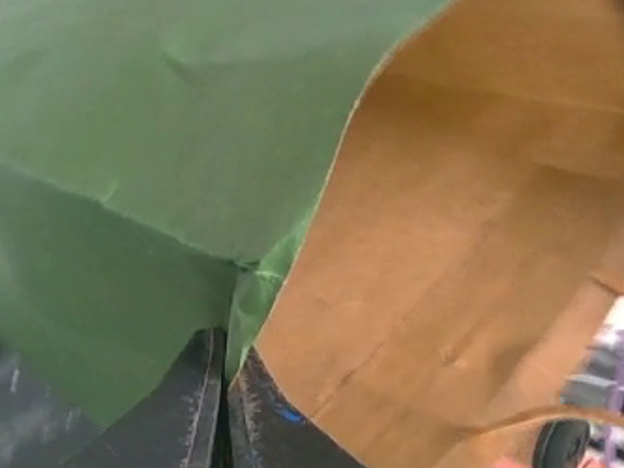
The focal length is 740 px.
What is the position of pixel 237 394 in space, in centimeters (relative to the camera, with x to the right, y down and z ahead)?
(-1.1, 2.4, 10.7)

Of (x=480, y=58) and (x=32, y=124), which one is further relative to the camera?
(x=480, y=58)

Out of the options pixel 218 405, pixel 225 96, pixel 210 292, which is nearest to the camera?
pixel 218 405

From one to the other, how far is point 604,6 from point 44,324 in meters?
0.19

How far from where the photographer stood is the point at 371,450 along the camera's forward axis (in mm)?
222

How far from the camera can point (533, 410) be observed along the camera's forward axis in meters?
0.23

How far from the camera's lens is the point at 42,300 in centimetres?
17.6

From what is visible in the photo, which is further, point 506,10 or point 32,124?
point 506,10

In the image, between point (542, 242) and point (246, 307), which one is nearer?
point (246, 307)

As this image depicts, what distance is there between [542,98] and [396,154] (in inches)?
2.12

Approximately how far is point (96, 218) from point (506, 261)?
16.2 centimetres

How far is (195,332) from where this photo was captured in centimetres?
13.6

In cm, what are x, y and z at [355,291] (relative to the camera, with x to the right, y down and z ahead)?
(1.4, 2.0, 25.4)

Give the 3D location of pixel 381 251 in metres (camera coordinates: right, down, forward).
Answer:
(0.024, 0.006, 0.263)

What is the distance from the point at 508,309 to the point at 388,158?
71mm

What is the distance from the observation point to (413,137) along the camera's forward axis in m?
0.28

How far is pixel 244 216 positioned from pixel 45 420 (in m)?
0.36

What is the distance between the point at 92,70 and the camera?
0.18 m

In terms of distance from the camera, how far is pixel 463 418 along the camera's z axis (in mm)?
232

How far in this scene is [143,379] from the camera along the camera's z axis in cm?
16.1

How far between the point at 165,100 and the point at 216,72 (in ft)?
0.04

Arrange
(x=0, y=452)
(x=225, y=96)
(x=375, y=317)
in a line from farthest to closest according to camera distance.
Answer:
(x=0, y=452) → (x=375, y=317) → (x=225, y=96)

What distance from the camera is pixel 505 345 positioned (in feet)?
0.80
